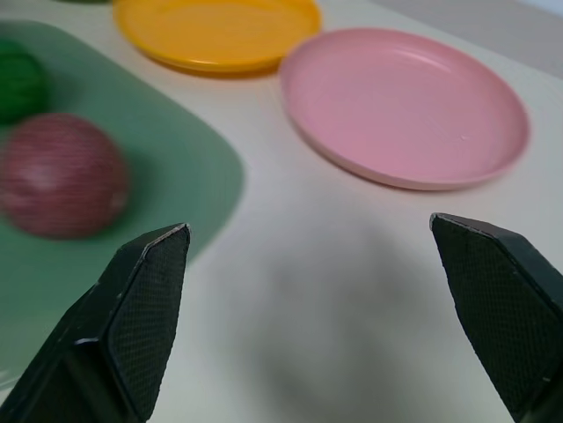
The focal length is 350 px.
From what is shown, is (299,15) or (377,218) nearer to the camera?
(377,218)

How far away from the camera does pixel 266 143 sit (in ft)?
0.85

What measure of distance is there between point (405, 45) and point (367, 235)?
23.1 centimetres

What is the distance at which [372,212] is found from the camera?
0.748ft

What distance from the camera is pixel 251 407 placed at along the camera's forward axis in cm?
15.0

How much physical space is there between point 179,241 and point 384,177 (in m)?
0.17

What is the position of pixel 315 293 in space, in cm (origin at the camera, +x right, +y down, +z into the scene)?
(2.1, 4.5, 18.8)

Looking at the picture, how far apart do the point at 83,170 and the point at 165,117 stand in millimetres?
118

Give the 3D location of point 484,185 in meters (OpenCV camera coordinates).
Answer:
(0.152, -0.018, 0.253)

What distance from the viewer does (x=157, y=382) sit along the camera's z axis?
0.07 meters

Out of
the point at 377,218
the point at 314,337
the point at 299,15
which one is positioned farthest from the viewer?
the point at 299,15

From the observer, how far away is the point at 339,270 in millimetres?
197

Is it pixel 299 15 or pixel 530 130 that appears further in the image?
pixel 299 15

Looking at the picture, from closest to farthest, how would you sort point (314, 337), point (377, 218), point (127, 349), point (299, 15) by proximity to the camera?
point (127, 349), point (314, 337), point (377, 218), point (299, 15)

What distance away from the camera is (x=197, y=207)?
215 mm

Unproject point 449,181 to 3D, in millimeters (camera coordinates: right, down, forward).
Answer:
(116, -19, 231)

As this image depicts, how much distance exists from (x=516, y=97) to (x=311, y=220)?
21.8 centimetres

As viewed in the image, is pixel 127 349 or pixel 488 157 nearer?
pixel 127 349

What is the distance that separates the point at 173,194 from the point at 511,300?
7.47 inches

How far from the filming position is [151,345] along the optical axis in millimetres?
71

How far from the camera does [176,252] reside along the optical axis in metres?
0.09

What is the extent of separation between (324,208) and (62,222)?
0.15 m

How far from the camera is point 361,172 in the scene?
239 mm
